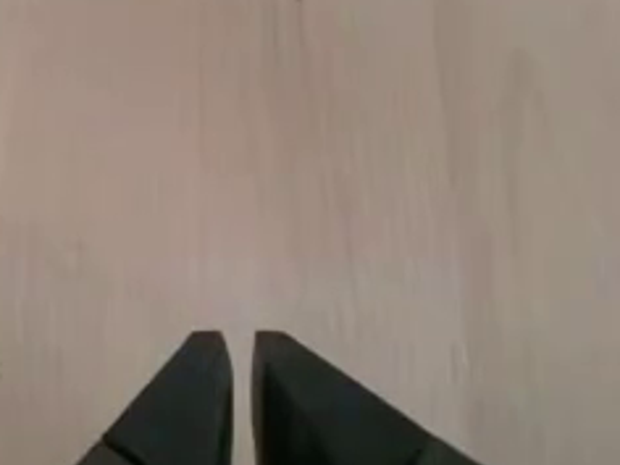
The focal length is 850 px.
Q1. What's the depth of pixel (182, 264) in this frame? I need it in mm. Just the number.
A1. 154

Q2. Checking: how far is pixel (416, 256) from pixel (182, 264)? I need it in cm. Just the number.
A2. 4.3

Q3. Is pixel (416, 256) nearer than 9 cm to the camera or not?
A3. No.

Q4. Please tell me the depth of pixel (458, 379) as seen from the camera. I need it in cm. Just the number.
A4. 15.6

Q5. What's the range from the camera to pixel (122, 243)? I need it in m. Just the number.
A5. 0.153

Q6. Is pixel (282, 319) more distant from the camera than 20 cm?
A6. No.

